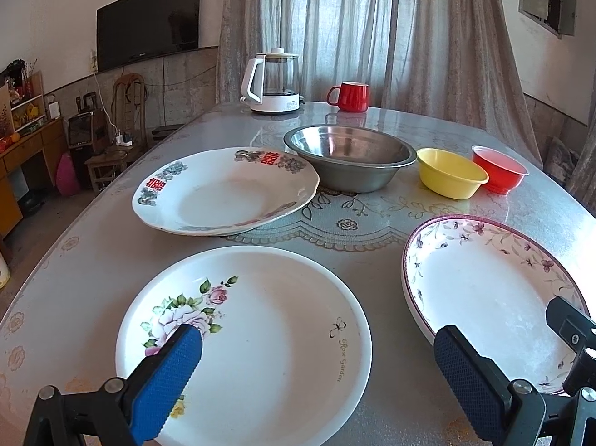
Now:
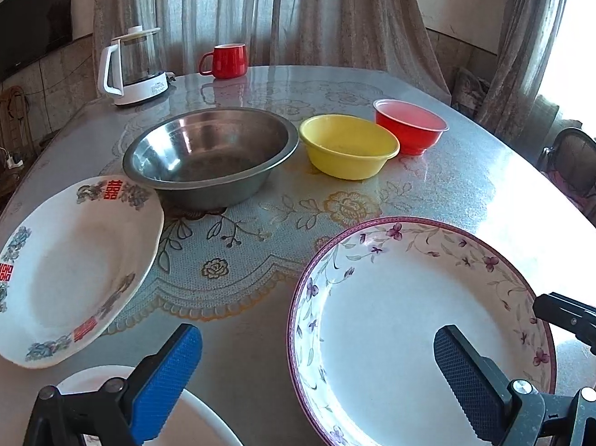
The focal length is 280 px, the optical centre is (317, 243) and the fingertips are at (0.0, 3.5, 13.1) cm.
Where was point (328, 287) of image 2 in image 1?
[429, 248]
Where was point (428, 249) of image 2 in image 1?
[501, 247]
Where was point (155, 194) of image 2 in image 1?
[310, 165]
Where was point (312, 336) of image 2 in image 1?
[415, 270]
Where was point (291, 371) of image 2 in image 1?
[404, 280]
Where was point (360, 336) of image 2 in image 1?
[447, 283]
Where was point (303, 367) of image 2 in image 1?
[410, 280]
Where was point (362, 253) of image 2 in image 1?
[454, 236]
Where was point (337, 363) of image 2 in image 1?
[430, 292]
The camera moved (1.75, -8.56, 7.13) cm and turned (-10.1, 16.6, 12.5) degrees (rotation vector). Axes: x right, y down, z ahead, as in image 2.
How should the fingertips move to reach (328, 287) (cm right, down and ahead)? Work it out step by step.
Match in image 1: (429, 248)
Lens distortion: small
Corrected for the turn = (429, 248) rotated by (10.1, -16.6, -12.5) degrees = (337, 185)
Disparity in y = 185 - 287 = -102 px
Pixels from centre = 185 - 243 = -58 px
Depth = (focal length * move down - pixels from centre * move ahead) / disparity = (280 * (-8.56) - (-58) * 7.13) / (-102) = (-2396.8 - (-413.54)) / (-102) = -1983.26 / (-102) = 19.4 cm
Right of the camera = (x - centre x) * depth / focal length = (328 - 317) * 19.4 / 280 = 0.8 cm
Down from the camera = (y - centre y) * depth / focal length = (287 - 243) * 19.4 / 280 = 3.0 cm
Offset = (right, down, depth) - fingertips = (0.8, 3.0, 19.4) - (0.0, 3.5, 13.1) = (0.8, -0.5, 6.3) cm
Between the fingers? no
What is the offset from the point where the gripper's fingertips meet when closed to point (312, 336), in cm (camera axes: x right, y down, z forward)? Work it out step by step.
Match in image 1: (415, 270)
Lens distortion: small
Corrected for the turn = (415, 270) rotated by (10.1, -16.6, -12.5) degrees = (329, 208)
Disparity in y = 208 - 336 = -128 px
Pixels from centre = 208 - 243 = -35 px
Depth = (focal length * move down - pixels from centre * move ahead) / disparity = (280 * (-8.56) - (-35) * 7.13) / (-128) = (-2396.8 - (-249.55)) / (-128) = -2147.25 / (-128) = 16.8 cm
Right of the camera ~ -0.3 cm
Down from the camera ~ 5.8 cm
Offset = (right, down, depth) - fingertips = (-0.3, 5.8, 16.8) - (0.0, 3.5, 13.1) = (-0.3, 2.3, 3.7) cm
Between the fingers? no
